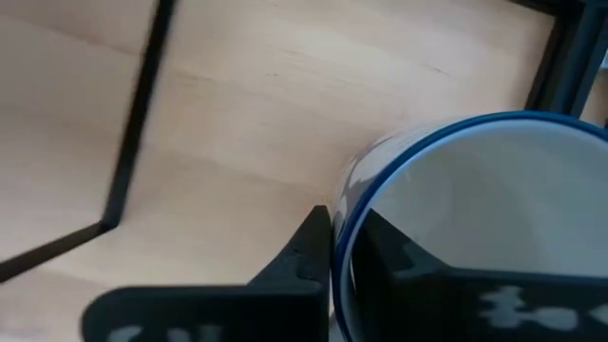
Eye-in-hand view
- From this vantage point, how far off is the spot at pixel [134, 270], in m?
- 0.200 m.
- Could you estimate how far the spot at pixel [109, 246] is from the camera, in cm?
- 19.8 cm.
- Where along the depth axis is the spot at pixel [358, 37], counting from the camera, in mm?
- 194 mm.
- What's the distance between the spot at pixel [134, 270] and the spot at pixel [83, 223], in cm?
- 4.4 cm.
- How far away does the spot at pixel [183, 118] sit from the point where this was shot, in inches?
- 7.6 in.
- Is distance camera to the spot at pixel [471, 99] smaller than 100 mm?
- No.
